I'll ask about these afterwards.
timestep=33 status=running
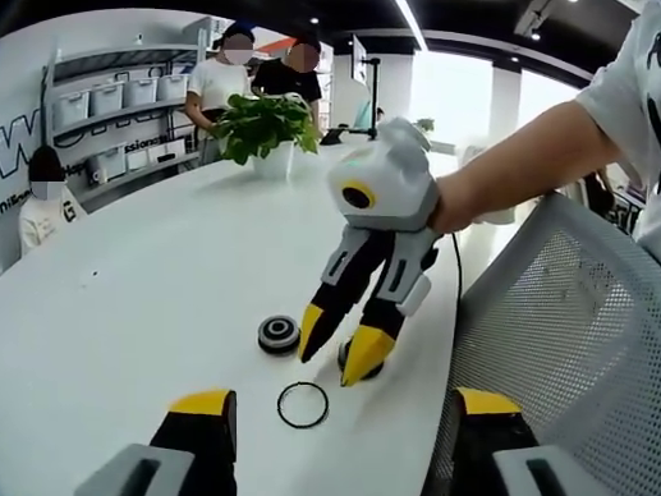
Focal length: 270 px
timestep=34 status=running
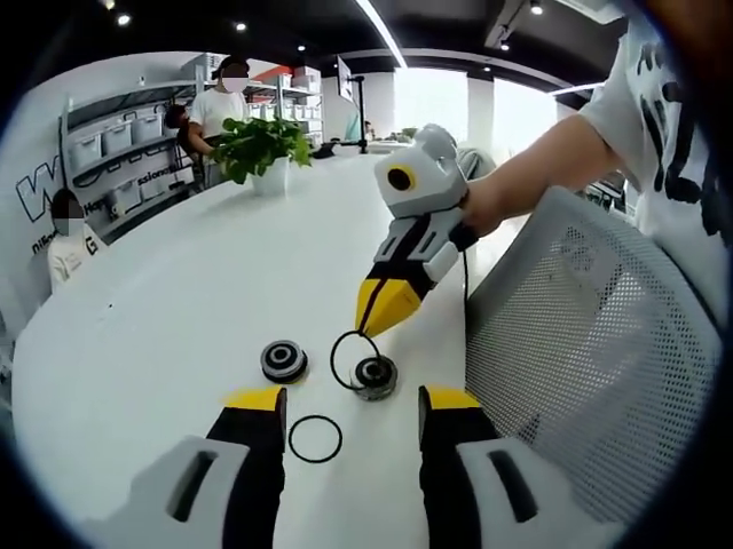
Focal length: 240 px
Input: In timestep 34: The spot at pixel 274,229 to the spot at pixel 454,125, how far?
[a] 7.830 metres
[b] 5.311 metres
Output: b
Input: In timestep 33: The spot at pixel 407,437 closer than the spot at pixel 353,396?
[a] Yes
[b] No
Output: a
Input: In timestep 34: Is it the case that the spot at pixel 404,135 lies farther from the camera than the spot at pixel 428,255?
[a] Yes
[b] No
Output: a
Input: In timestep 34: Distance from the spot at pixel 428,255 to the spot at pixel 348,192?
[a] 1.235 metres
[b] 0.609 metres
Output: b
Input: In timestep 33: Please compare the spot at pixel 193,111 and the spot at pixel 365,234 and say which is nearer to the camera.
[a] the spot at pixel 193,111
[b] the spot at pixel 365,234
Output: b
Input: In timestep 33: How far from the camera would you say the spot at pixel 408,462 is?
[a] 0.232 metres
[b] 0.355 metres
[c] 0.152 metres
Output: c
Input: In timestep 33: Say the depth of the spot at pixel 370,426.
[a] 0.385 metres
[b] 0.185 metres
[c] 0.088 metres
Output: b
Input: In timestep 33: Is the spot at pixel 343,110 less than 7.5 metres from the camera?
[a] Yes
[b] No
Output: a
